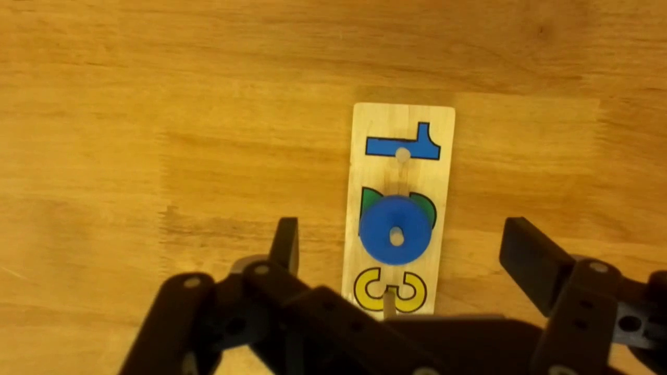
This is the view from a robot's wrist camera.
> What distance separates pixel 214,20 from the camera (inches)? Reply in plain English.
Its depth is about 8.3 inches.
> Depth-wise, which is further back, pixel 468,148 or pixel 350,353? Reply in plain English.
Pixel 468,148 lies farther out.
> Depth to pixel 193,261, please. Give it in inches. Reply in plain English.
The camera is 9.4 inches from pixel 193,261.
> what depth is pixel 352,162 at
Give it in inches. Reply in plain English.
About 8.5 inches from the camera.
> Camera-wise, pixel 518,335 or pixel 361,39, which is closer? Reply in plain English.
Pixel 518,335, it seems.
